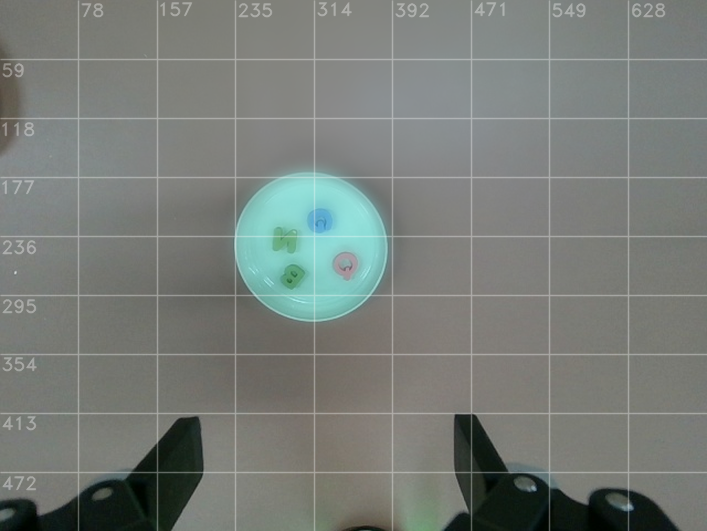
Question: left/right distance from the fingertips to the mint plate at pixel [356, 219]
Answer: Right by 0.015 m

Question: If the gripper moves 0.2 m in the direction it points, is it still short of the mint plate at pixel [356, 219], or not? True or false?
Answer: True

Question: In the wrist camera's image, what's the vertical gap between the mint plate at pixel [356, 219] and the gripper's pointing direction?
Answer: Up by 0.075 m

